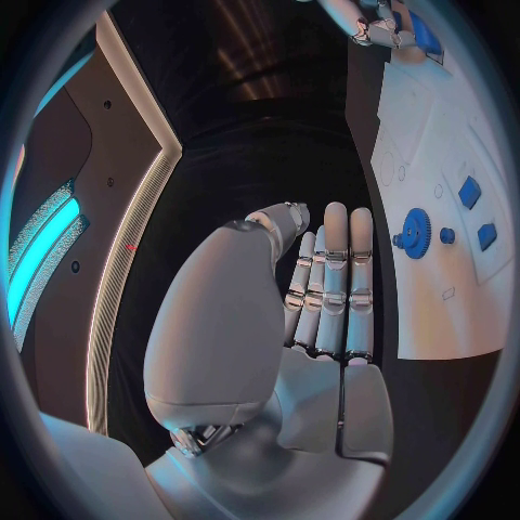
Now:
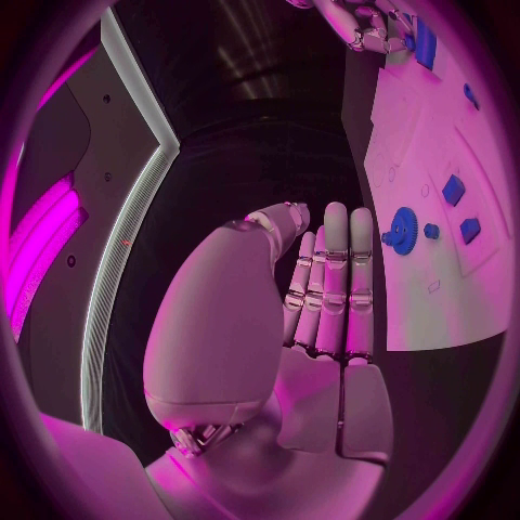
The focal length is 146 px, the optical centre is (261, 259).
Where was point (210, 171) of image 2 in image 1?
[213, 174]
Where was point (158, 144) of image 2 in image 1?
[160, 148]
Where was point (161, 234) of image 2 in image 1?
[165, 238]
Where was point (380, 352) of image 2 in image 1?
[390, 360]
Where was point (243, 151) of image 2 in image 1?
[245, 152]
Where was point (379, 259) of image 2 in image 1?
[389, 262]
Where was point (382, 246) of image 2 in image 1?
[394, 249]
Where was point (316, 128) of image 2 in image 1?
[320, 127]
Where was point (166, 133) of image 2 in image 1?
[168, 137]
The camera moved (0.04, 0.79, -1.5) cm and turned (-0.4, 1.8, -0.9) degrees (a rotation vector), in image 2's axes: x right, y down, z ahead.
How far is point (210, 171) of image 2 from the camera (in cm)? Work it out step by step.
Match in image 1: (213, 174)
Lens distortion: too large to triangulate
Depth ≈ 105.1 cm
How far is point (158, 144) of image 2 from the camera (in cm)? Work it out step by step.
Match in image 1: (160, 148)
Lens distortion: too large to triangulate
Depth ≈ 125.2 cm
